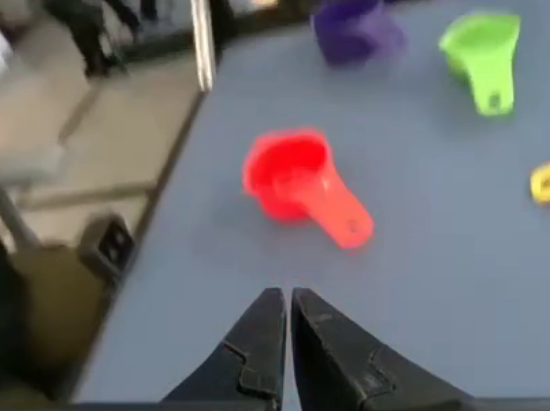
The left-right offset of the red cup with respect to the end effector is 0.025 metres to the right.
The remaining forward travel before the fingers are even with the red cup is 0.258 metres.
